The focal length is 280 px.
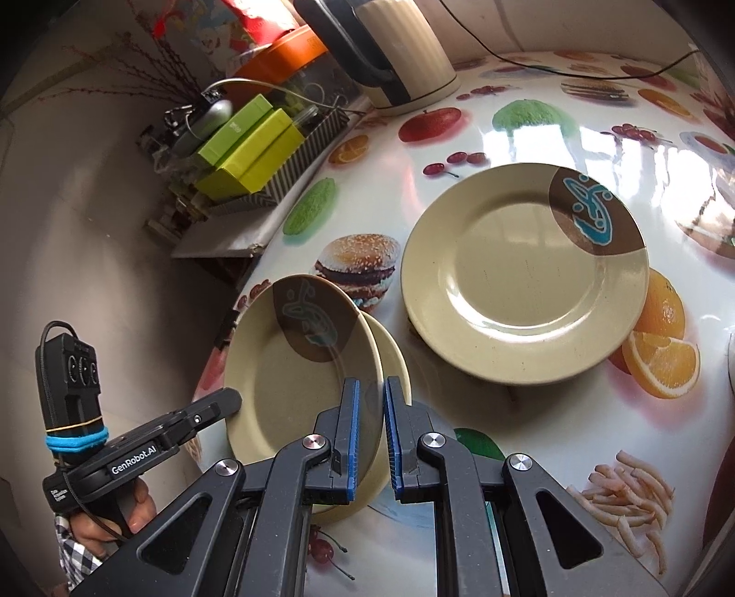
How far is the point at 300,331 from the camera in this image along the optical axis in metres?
0.173

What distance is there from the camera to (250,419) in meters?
0.187

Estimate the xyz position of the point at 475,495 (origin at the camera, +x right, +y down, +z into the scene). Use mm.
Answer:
(26, 44, 54)

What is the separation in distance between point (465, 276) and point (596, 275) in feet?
0.255

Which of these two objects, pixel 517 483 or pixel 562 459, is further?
pixel 562 459

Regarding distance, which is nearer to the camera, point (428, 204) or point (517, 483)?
point (517, 483)

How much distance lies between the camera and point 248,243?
37.7cm

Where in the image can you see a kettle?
[404,59]

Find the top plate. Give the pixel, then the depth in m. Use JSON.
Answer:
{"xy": [293, 367], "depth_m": 0.171}

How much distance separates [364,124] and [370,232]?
263mm

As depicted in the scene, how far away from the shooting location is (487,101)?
0.244 meters

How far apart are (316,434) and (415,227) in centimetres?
14.4

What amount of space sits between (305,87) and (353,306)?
0.520 metres

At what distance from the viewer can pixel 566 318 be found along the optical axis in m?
0.113

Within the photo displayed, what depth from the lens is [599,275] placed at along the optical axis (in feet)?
0.354

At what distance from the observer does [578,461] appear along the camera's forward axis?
8.9 centimetres

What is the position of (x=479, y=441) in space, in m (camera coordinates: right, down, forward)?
(0.055, 0.063, 0.121)

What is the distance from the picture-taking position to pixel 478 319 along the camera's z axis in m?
0.141

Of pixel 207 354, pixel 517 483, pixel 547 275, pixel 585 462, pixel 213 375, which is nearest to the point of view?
pixel 517 483
